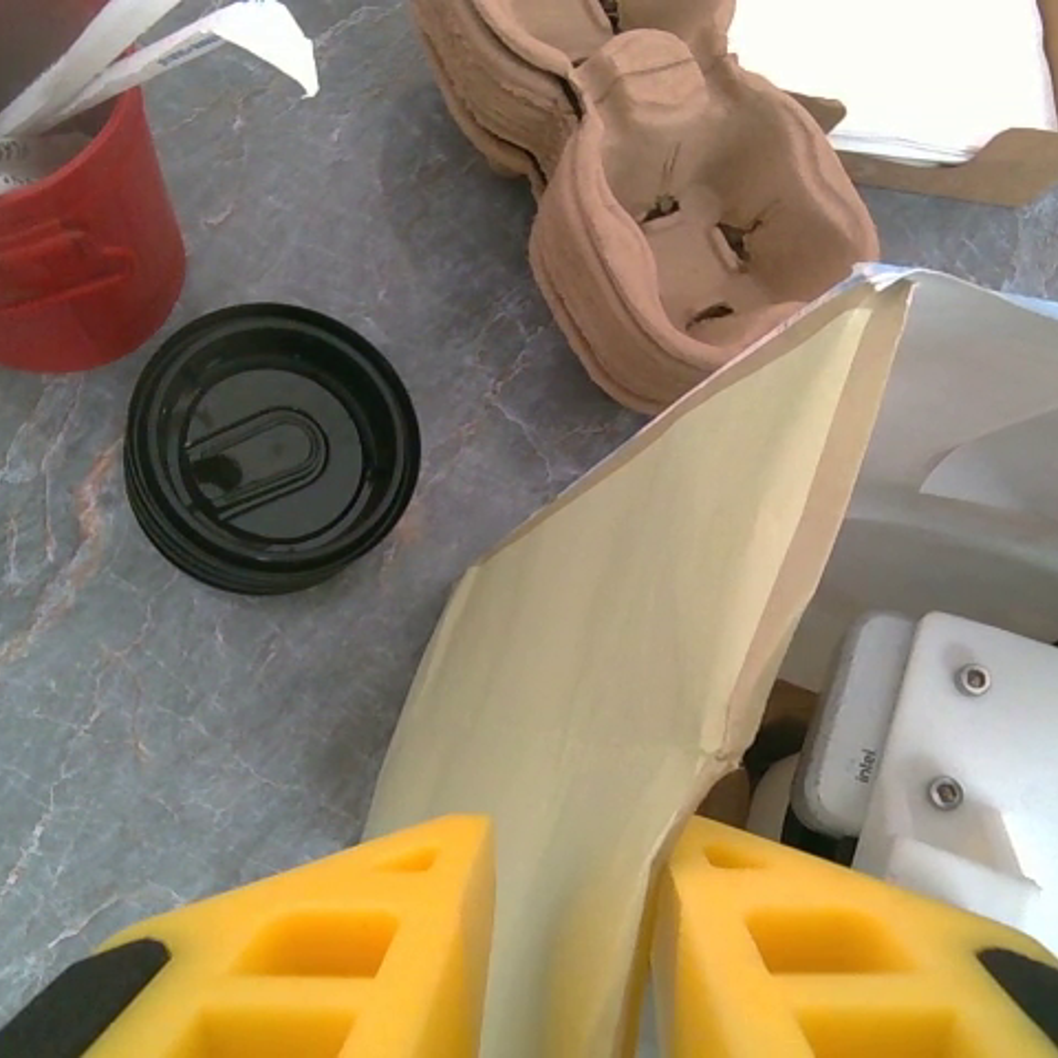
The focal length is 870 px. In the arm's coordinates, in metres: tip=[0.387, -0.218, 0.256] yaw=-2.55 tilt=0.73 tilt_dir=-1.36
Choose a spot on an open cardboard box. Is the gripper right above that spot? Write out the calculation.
Open cardboard box: at (1010, 144)
Going straight down, the gripper lands at: (569, 851)
Gap right in the image ≈ 0.277 m
Gap up in the image ≈ 0.276 m
Image right, in the arm's axes = (cos(yaw), sin(yaw)) = (cos(-2.55), sin(-2.55)) = (-0.830, -0.558)
Image up, in the arm's axes = (-sin(yaw), cos(yaw)) = (0.558, -0.830)
Move = gap right * image right + gap up * image up = 0.277 * (-0.830, -0.558) + 0.276 * (0.558, -0.830) = (-0.076, -0.384) m
Goal = tip + move = (0.387, -0.218) + (-0.076, -0.384) = (0.311, -0.602) m
Distance to move = sqrt((-0.076)^2 + (-0.384)^2) = 0.391 m
Lined up (within 0.02 m)? 0.391 >= 0.02, so no
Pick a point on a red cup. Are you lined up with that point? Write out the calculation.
Red cup: at (42, 267)
Going straight down, the gripper lands at: (569, 851)
Gap right in the image ≈ -0.103 m
Gap up in the image ≈ 0.139 m
Image right, in the arm's axes = (cos(yaw), sin(yaw)) = (cos(-2.55), sin(-2.55)) = (-0.830, -0.558)
Image up, in the arm's axes = (-sin(yaw), cos(yaw)) = (0.558, -0.830)
Move = gap right * image right + gap up * image up = -0.103 * (-0.830, -0.558) + 0.139 * (0.558, -0.830) = (0.163, -0.058) m
Goal = tip + move = (0.387, -0.218) + (0.163, -0.058) = (0.550, -0.276) m
Distance to move = sqrt(0.163^2 + (-0.058)^2) = 0.173 m
Lined up (within 0.02 m)? 0.173 >= 0.02, so no
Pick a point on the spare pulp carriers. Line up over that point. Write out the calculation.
Spare pulp carriers: at (688, 219)
Going straight down, the gripper lands at: (569, 851)
Gap right in the image ≈ 0.109 m
Gap up in the image ≈ 0.206 m
Image right, in the arm's axes = (cos(yaw), sin(yaw)) = (cos(-2.55), sin(-2.55)) = (-0.830, -0.558)
Image up, in the arm's axes = (-sin(yaw), cos(yaw)) = (0.558, -0.830)
Move = gap right * image right + gap up * image up = 0.109 * (-0.830, -0.558) + 0.206 * (0.558, -0.830) = (0.024, -0.232) m
Goal = tip + move = (0.387, -0.218) + (0.024, -0.232) = (0.411, -0.450) m
Distance to move = sqrt(0.024^2 + (-0.232)^2) = 0.233 m
Lined up to begin with (within 0.02 m)? 0.233 >= 0.02, so no
